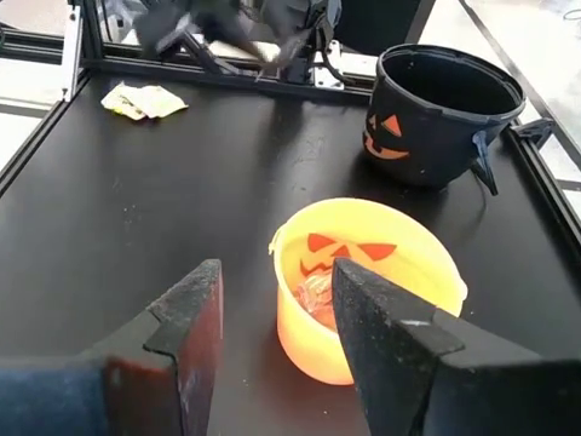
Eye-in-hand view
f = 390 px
Relative to the gripper, the orange pumpkin-faced cup seen at (x=355, y=229) is on the right.
Looking down the gripper's axis, the fingertips are behind the orange pumpkin-faced cup seen at (x=355, y=229) by 9.8 inches.
